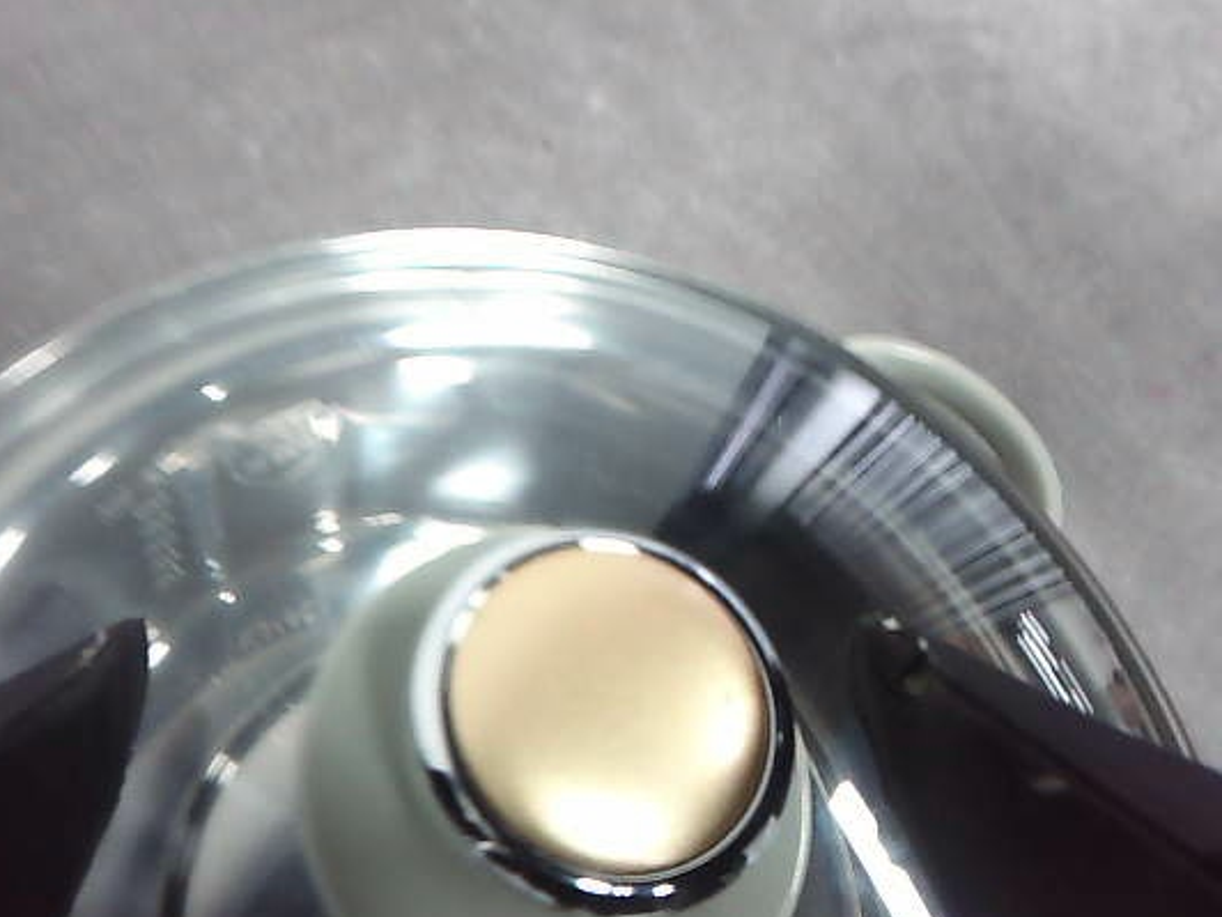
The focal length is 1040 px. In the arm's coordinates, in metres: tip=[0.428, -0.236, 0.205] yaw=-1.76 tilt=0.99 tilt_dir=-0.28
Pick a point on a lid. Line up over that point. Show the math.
Lid: at (240, 456)
Where the gripper would land: (503, 646)
Error right in the picture ~ -0.047 m
Error up in the picture ~ 0.065 m
Picture right, in the arm's axes = (cos(yaw), sin(yaw)) = (cos(-1.76), sin(-1.76)) = (-0.188, -0.982)
Picture up, in the arm's axes = (-sin(yaw), cos(yaw)) = (0.982, -0.188)
Move = error right * picture right + error up * picture up = -0.047 * (-0.188, -0.982) + 0.065 * (0.982, -0.188) = (0.073, 0.034) m
Target = tip + move = (0.428, -0.236) + (0.073, 0.034) = (0.501, -0.202) m
Distance to move = sqrt(0.073**2 + 0.034**2) = 0.081 m
Already lined up (within 0.02 m)? 0.081 >= 0.02, so no
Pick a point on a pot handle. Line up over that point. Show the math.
Pot handle: at (958, 394)
Where the gripper would land: (503, 646)
Error right in the picture ~ 0.123 m
Error up in the picture ~ 0.103 m
Picture right, in the arm's axes = (cos(yaw), sin(yaw)) = (cos(-1.76), sin(-1.76)) = (-0.188, -0.982)
Picture up, in the arm's axes = (-sin(yaw), cos(yaw)) = (0.982, -0.188)
Move = error right * picture right + error up * picture up = 0.123 * (-0.188, -0.982) + 0.103 * (0.982, -0.188) = (0.078, -0.140) m
Target = tip + move = (0.428, -0.236) + (0.078, -0.140) = (0.506, -0.376) m
Distance to move = sqrt(0.078**2 + (-0.140)**2) = 0.160 m
Already lined up (within 0.02 m)? 0.160 >= 0.02, so no
